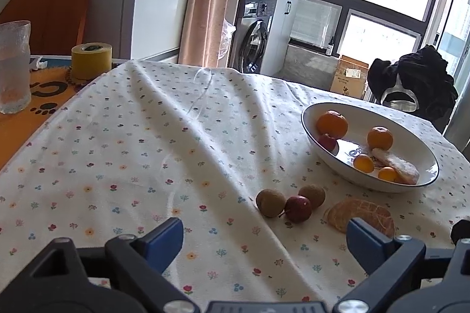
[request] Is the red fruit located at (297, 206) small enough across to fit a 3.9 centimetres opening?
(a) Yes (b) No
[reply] (a)
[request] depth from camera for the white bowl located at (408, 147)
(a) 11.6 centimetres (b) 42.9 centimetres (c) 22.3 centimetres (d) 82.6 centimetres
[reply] (b)
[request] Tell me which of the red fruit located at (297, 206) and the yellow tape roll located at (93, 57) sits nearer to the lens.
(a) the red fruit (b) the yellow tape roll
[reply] (a)
